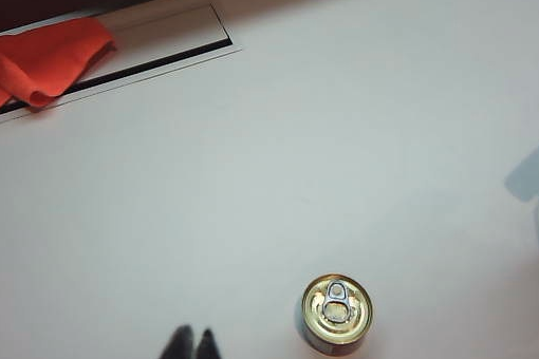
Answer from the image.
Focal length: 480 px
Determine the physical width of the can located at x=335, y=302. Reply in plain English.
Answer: To grasp the can located at x=335, y=302, the gripper must open about 4.8 cm.
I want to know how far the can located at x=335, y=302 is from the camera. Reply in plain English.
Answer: The distance between the lens and the can located at x=335, y=302 is 34.2 cm.
